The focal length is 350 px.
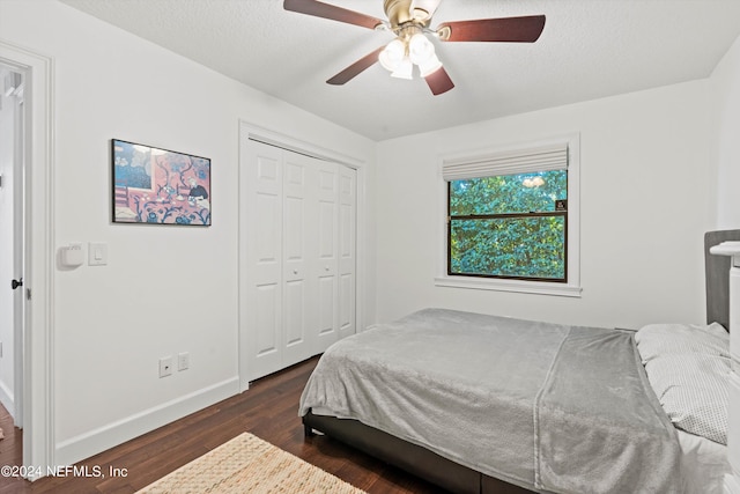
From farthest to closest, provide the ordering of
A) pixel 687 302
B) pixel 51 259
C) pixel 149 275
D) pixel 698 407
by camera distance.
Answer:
pixel 687 302 → pixel 149 275 → pixel 51 259 → pixel 698 407

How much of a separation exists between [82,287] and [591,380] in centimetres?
268

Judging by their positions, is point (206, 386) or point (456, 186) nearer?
point (206, 386)

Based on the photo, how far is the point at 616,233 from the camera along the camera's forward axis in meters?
2.94

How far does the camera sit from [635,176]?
2.86m

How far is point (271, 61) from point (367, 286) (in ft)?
8.52

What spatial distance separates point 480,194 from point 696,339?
7.39ft

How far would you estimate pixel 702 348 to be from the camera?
5.25ft

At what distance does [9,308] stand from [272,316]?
5.99ft

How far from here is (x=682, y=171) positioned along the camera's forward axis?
8.87 ft

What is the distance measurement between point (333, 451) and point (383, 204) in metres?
2.87

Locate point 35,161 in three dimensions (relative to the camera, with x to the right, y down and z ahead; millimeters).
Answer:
(-1699, -434, 1762)

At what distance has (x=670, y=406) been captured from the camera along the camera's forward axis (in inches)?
50.8

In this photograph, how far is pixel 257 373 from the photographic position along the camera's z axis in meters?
3.00

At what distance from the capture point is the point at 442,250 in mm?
3857

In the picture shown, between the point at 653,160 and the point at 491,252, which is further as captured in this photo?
the point at 491,252

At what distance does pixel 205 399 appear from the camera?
2520mm

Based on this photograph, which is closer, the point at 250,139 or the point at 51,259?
the point at 51,259

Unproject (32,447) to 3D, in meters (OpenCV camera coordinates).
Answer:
(-1.71, 1.01, 1.76)

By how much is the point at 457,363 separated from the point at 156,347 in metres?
1.90

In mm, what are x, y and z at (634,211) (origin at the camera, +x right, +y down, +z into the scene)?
(2187, -297, 2873)

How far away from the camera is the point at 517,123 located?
133 inches

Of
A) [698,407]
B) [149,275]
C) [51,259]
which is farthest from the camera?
[149,275]
